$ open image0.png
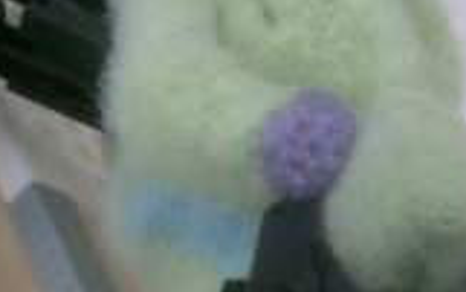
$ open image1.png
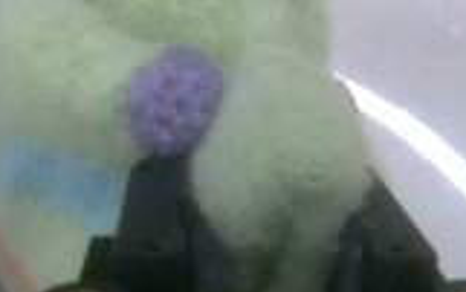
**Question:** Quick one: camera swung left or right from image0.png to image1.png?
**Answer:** right

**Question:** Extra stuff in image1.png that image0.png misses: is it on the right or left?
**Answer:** right

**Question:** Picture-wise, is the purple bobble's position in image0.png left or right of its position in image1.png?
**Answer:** right

